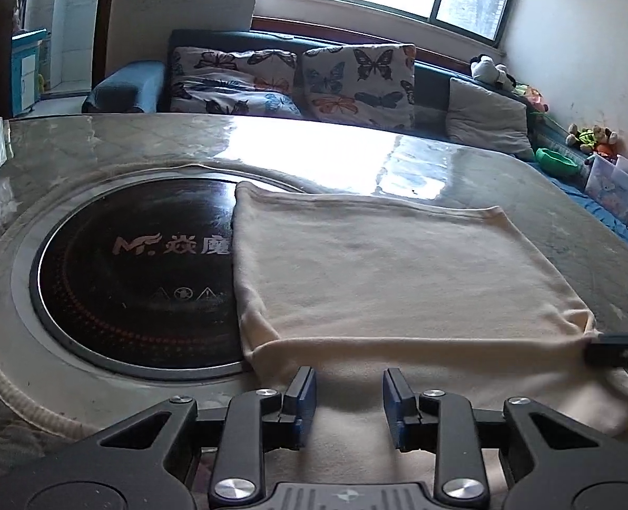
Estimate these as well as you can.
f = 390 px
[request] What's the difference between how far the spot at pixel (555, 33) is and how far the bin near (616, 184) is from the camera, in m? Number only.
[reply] 0.54
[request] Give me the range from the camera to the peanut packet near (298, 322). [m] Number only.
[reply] not visible
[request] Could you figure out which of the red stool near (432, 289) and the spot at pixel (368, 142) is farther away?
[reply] red stool not found
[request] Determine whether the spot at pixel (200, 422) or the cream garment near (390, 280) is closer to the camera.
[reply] spot at pixel (200, 422)
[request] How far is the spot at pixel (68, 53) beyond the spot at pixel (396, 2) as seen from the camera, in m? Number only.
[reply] 0.64
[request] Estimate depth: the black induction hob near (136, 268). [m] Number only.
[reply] 0.25
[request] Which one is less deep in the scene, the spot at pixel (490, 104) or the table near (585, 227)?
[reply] table near (585, 227)
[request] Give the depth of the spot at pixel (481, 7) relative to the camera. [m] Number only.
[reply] 2.53
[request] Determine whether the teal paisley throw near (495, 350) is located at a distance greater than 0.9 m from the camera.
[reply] teal paisley throw not visible
